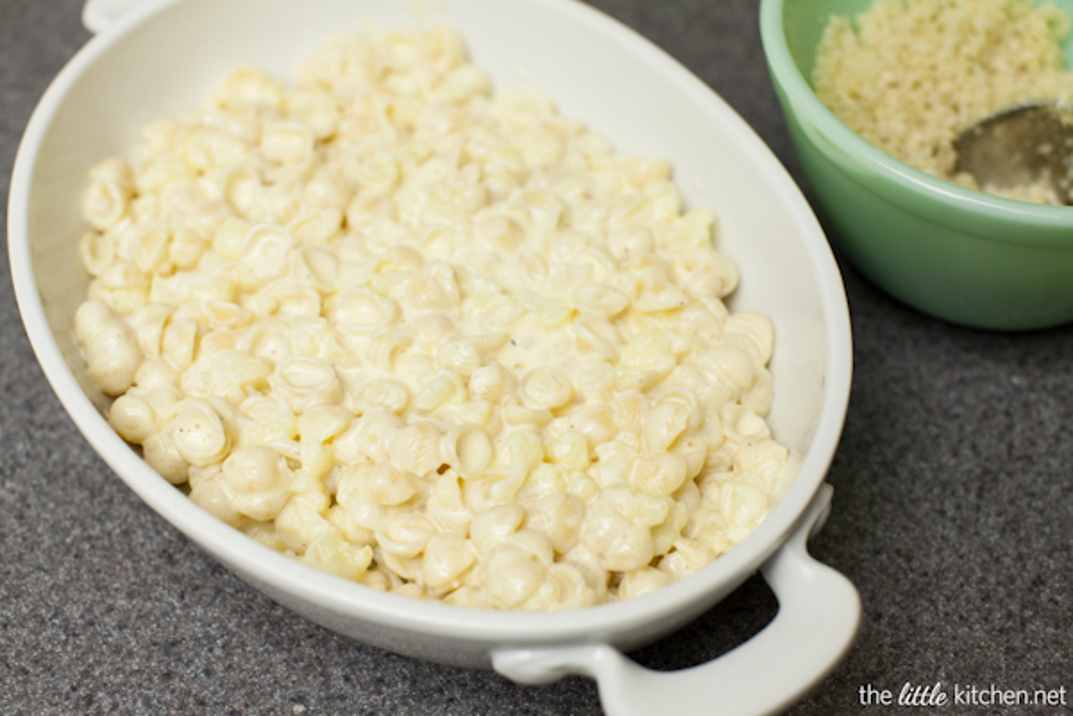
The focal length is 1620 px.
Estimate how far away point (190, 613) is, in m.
0.459
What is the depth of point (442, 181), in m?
0.488
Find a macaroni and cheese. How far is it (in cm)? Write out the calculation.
Position in the image: (428, 335)
Opposite edges: (90, 190), (782, 480)
Apparent span = √((782 − 90)² + (480 − 190)²) = 750 px
Real span ≈ 21.0 cm
Depth = focal length × real span / apparent span = 1620 × 21.0 / 750 = 45.4 cm
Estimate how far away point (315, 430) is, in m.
0.427
